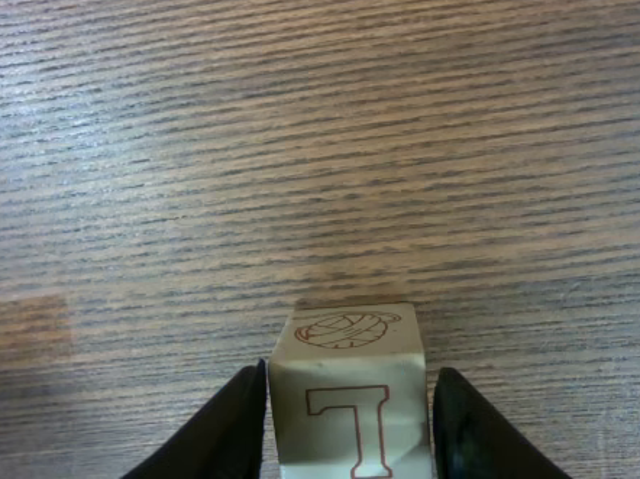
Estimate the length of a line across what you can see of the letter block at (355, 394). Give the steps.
Actual span ≈ 2.9 cm
Endpoints: (270, 399), (425, 390)
Span in pixels = √((425 - 270)² + (399 - 390)²) = 155 px
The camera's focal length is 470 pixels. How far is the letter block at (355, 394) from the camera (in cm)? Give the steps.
Depth = focal length × actual span / span in pixels = 470 × 2.9 / 155 = 8.8 cm
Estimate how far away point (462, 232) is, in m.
0.113
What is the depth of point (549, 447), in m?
0.122
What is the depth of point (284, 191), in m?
0.113
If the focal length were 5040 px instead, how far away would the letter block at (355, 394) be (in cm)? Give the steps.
Depth = focal length × actual span / span in pixels = 5040 × 2.9 / 155 = 94.3 cm
